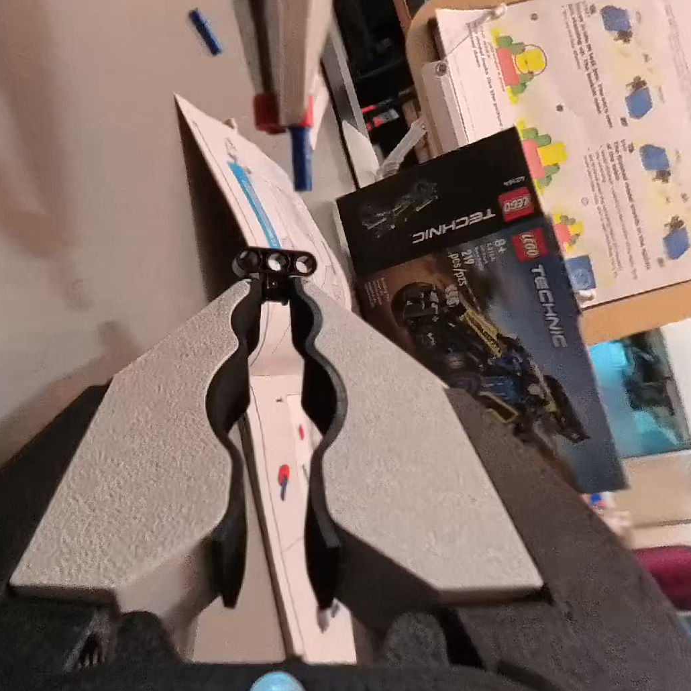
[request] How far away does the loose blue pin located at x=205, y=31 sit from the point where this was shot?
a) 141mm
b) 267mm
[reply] b) 267mm
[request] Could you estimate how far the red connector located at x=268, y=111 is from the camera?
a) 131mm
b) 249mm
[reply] a) 131mm
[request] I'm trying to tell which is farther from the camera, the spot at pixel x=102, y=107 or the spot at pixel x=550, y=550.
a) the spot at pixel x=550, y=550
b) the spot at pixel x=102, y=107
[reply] b) the spot at pixel x=102, y=107
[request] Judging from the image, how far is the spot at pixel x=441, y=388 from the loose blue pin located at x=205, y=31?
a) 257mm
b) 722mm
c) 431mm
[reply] a) 257mm
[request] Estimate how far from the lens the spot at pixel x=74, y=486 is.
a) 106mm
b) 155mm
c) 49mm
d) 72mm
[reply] d) 72mm
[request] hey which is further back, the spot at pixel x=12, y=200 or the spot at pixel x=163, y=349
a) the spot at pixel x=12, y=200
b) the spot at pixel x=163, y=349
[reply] a) the spot at pixel x=12, y=200
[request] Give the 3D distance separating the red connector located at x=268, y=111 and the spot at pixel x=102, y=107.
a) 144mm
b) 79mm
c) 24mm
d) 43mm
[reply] b) 79mm
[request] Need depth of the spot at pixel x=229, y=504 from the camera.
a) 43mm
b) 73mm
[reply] b) 73mm
